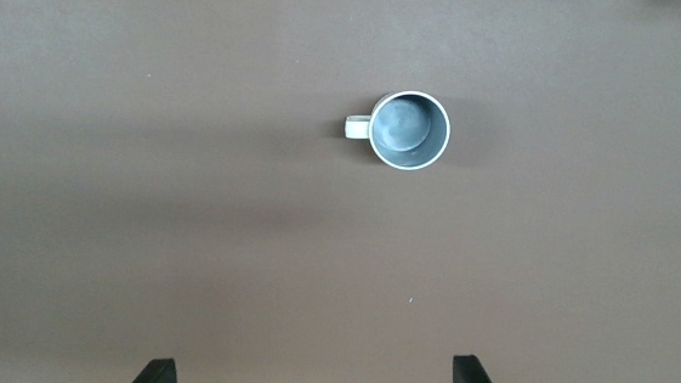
Question: Am I to the right of the cup at column 406, row 129, meaning I should slide left? Reply YES or NO.
Answer: NO.

Question: how much further forward from fingertips to the cup at column 406, row 129
No need to be exact.
Answer: 0.42 m.

Question: End effector frame, image vertical: up or down toward the cup at column 406, row 129?
Answer: Up.

